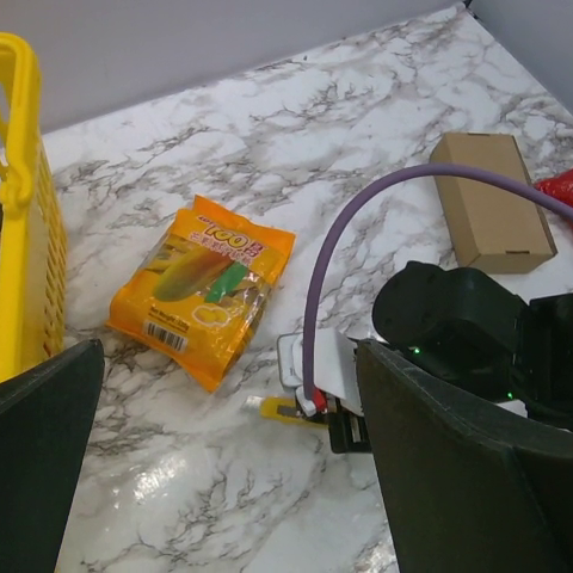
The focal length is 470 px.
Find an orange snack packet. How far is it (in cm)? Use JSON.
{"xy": [192, 303], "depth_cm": 45.3}
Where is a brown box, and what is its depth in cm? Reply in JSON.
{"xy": [498, 229], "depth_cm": 54.7}
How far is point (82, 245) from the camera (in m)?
0.549
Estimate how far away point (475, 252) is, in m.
0.540
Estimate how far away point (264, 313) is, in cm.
53.4
